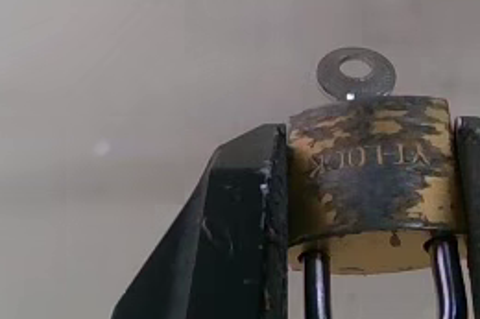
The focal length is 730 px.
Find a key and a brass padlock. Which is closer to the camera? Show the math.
Key: pixel (355, 74), depth ≈ 11.9 cm
Brass padlock: pixel (373, 181), depth ≈ 9.2 cm
Depths: 9.2 < 11.9
Answer: brass padlock
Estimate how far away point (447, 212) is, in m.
0.091
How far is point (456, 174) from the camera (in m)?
0.096
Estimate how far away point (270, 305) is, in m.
0.065
